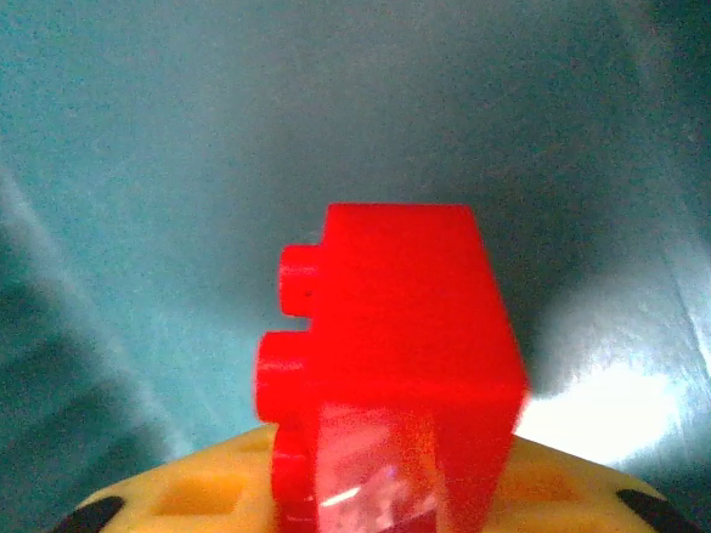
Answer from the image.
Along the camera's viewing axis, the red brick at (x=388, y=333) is 5 centimeters out.
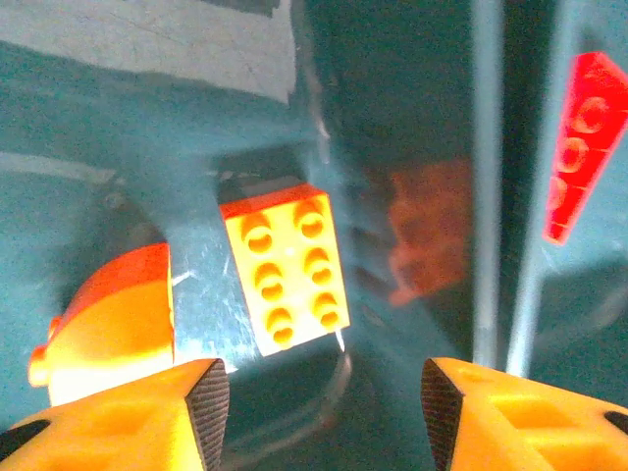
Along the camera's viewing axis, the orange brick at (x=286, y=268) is 12 centimeters out.
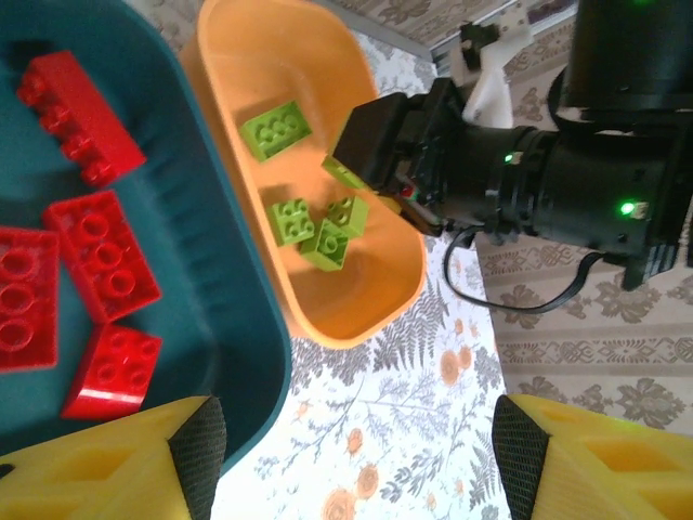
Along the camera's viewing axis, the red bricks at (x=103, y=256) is 22 centimeters out.
